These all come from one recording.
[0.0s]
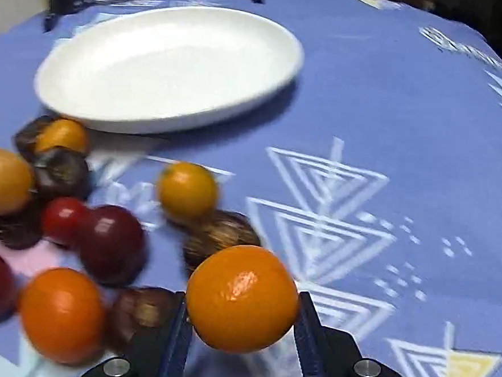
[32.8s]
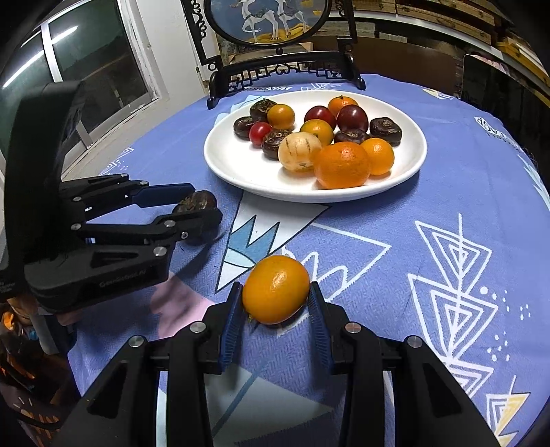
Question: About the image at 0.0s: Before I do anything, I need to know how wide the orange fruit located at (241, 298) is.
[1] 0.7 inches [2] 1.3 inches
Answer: [2] 1.3 inches

